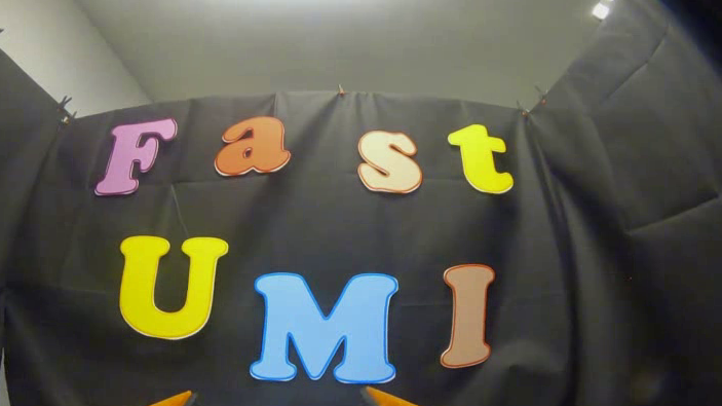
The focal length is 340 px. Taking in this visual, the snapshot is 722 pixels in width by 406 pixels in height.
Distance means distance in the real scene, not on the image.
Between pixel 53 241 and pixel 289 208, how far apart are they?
0.741 metres

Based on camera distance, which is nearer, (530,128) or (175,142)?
(175,142)

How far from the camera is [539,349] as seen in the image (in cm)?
73.5

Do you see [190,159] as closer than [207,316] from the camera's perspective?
No

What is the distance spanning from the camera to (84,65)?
4.577 ft

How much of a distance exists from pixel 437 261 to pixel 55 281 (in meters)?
1.068

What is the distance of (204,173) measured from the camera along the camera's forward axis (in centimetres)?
89.1

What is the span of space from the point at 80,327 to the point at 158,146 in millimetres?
679

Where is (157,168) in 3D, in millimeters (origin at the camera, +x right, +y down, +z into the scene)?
(-599, -146, 882)

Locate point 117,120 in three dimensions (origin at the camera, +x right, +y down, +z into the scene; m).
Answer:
(-0.837, -0.394, 0.958)

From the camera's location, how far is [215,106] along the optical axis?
1.034 m

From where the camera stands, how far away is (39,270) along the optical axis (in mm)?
632

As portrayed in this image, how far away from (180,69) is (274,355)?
7.658 ft

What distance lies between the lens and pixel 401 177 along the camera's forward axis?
0.939m

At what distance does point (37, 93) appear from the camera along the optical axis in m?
0.766

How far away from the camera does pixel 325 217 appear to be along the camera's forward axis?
0.850 meters

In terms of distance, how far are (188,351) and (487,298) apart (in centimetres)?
76.9

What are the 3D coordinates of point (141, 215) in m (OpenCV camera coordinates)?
(-0.606, 0.018, 0.797)

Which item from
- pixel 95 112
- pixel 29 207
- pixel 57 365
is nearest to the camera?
pixel 57 365

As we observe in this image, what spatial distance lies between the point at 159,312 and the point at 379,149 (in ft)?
2.589

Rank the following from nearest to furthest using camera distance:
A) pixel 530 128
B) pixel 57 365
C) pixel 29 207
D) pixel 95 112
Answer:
pixel 57 365
pixel 29 207
pixel 530 128
pixel 95 112

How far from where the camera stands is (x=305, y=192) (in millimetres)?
881

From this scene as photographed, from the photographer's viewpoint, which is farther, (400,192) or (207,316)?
(400,192)
